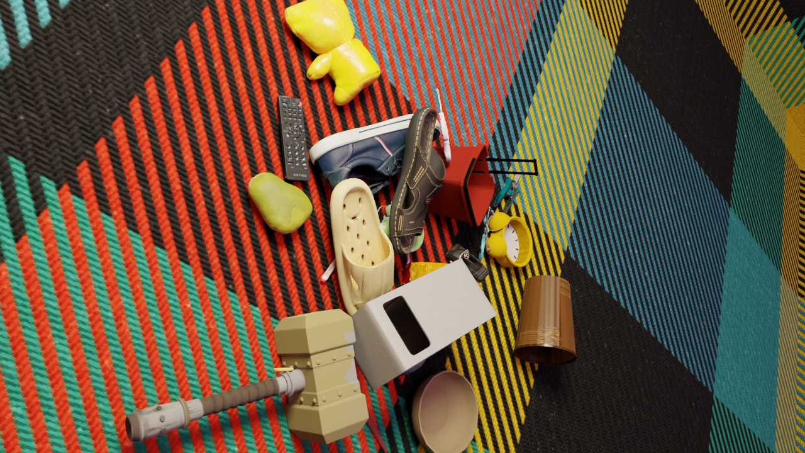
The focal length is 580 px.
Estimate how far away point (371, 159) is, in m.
1.008
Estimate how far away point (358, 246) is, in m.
0.945
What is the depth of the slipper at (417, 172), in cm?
102.2
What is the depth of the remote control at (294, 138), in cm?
99.0
